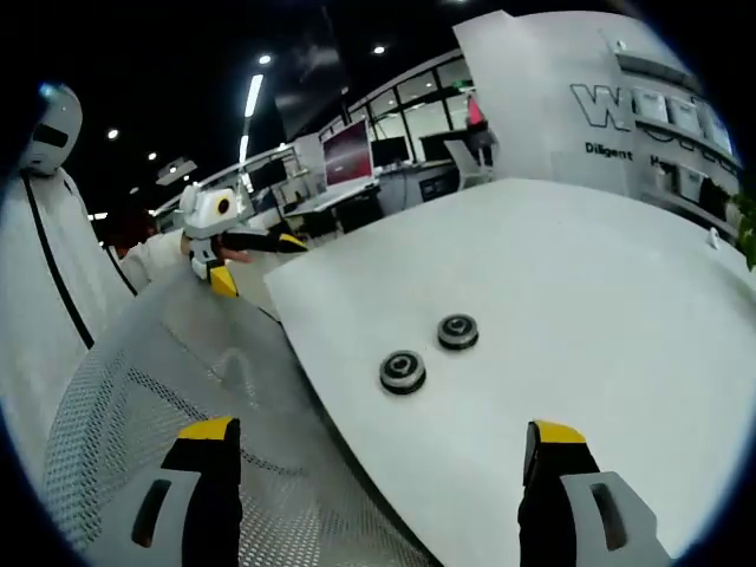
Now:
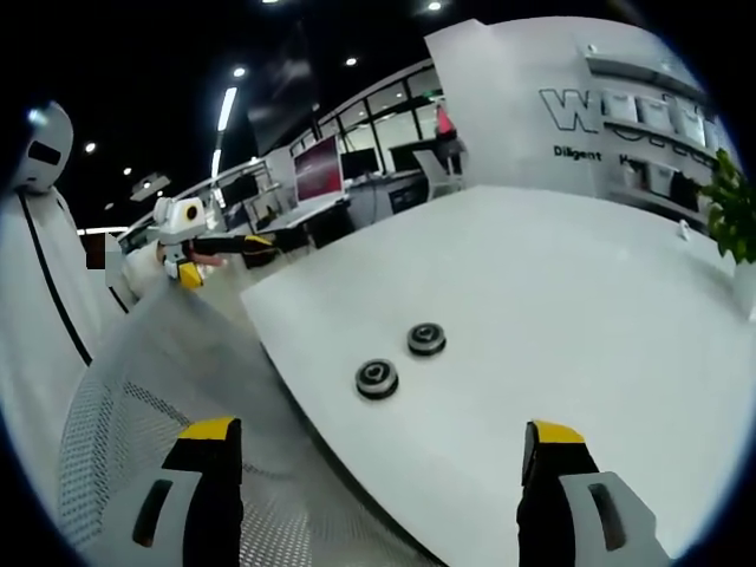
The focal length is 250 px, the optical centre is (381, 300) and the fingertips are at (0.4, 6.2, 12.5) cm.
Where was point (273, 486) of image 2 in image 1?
[281, 481]
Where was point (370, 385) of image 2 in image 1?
[395, 379]
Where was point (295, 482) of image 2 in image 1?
[305, 477]
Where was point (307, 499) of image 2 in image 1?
[318, 494]
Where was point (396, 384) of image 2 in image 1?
[423, 379]
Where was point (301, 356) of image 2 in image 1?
[325, 344]
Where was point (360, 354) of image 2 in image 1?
[387, 345]
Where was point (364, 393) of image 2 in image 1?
[388, 387]
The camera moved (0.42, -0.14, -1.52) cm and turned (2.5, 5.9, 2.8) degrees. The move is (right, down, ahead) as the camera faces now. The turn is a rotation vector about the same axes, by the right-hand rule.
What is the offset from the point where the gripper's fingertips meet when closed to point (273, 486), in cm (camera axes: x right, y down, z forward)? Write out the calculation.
Match in image 1: (281, 481)
Lens distortion: too large to triangulate
Estimated depth ≈ 13.6 cm
Right of the camera ≈ -8.1 cm
Down from the camera ≈ 14.0 cm
Offset = (right, down, depth) - fingertips = (-8.1, 14.0, 13.6) - (0.4, 6.2, 12.5) = (-8.5, 7.8, 1.1) cm
Between the fingers? no
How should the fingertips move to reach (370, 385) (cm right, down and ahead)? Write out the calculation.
Match in image 1: (395, 379)
Lens distortion: small
Without the rotation = (395, 379) rotated by (-2.5, -5.9, -2.8) degrees = (373, 391)
Parallax in y = 391 - 385 = 6 px, too small to triangulate
Estimated depth ≈ 22.7 cm
Right of the camera ≈ -1.0 cm
Down from the camera ≈ 8.1 cm
Offset = (right, down, depth) - fingertips = (-1.0, 8.1, 22.7) - (0.4, 6.2, 12.5) = (-1.4, 1.9, 10.2) cm
Between the fingers? no
